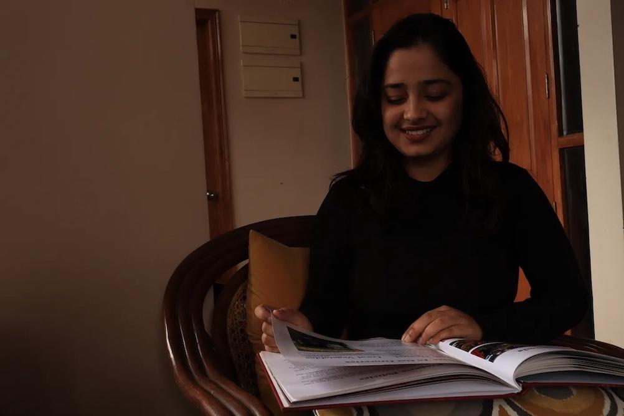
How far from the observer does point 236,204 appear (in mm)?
4203

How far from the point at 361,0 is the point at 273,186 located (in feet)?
4.48

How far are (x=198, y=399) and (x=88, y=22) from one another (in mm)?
769

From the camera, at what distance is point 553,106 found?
2.56 m

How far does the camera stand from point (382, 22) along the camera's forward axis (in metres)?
3.90

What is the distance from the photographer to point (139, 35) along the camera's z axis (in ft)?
4.19

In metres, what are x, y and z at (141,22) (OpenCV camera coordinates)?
(-0.34, -0.37, 1.28)

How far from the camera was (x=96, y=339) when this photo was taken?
1.24m

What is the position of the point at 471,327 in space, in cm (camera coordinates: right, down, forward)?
(24, 18, 95)

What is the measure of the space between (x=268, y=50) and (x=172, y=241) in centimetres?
312

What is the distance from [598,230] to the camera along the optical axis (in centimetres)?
220

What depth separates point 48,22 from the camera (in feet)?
3.92

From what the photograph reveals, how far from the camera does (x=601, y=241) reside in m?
2.18

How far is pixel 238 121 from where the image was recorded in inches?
165

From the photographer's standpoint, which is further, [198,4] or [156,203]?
[198,4]

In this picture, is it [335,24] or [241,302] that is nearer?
[241,302]

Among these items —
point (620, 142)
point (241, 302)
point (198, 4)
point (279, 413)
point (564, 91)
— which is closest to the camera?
point (279, 413)

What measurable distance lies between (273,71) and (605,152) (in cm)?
255

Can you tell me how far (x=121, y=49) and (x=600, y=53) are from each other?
1608mm

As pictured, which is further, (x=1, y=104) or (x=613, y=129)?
(x=613, y=129)

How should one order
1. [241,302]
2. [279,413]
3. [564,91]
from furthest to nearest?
[564,91] → [241,302] → [279,413]

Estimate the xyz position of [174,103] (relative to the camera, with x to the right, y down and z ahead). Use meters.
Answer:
(-0.28, -0.22, 1.31)

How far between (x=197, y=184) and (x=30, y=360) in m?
0.46
